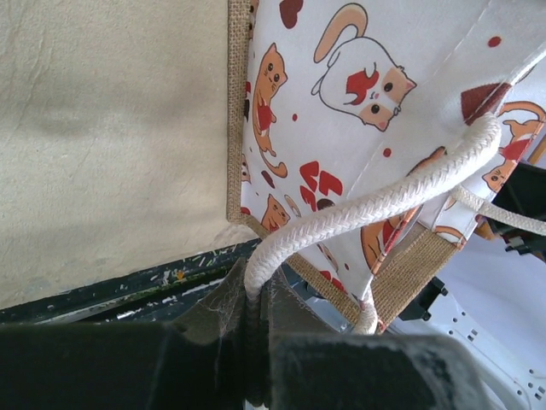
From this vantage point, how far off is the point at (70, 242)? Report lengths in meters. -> Roughly 0.190 meters.
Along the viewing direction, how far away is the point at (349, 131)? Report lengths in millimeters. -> Roughly 144 millimeters.
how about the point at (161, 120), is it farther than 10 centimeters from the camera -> Yes.
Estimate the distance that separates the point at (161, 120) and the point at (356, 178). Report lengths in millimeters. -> Roughly 118 millimeters.
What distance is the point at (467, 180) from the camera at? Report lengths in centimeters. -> Roughly 25.6 centimeters.
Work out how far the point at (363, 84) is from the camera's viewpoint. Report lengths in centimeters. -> Roughly 13.5 centimeters.
